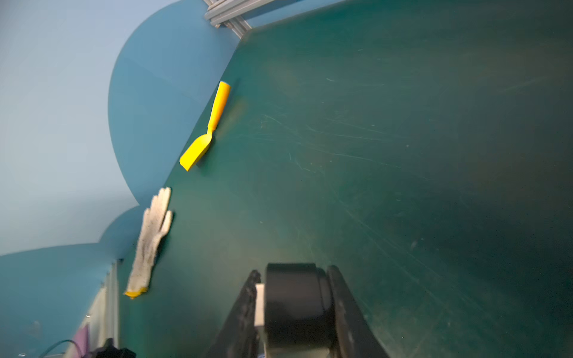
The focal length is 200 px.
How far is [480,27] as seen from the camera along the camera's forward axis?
18.0 centimetres

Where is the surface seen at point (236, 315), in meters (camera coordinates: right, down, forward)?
(-0.017, 0.047, 0.066)

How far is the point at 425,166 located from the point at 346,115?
4.03 inches

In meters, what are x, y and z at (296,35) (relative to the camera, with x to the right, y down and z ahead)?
(0.017, -0.228, 0.381)

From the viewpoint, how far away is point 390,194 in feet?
0.59

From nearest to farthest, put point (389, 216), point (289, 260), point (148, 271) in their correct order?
1. point (389, 216)
2. point (289, 260)
3. point (148, 271)

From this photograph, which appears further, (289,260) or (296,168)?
(296,168)

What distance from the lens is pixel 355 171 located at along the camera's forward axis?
207 millimetres

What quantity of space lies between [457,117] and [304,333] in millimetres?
190

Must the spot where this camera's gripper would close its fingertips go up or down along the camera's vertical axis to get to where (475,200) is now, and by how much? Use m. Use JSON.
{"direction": "up", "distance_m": 0.026}

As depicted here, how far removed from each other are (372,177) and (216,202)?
0.874ft

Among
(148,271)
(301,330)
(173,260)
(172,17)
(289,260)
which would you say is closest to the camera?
(301,330)

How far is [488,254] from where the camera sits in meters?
0.13

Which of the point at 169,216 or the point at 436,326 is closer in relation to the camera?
the point at 436,326

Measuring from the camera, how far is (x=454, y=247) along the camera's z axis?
14.1 centimetres

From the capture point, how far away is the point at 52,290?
512 millimetres

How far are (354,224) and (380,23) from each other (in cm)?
23.9

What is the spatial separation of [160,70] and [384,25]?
1.701ft

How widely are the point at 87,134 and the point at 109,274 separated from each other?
368mm

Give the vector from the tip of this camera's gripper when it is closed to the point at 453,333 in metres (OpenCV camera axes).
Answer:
(0.106, 0.050, 0.033)

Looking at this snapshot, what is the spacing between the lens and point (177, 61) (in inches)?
20.74

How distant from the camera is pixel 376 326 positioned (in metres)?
0.15

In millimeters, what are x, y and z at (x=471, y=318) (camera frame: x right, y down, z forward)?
(114, 90, 125)

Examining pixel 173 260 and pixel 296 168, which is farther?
pixel 173 260

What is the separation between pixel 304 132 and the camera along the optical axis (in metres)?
0.28

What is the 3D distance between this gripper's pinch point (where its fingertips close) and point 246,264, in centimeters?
18.5

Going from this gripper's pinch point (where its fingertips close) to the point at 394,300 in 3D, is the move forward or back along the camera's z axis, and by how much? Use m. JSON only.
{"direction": "forward", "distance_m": 0.057}
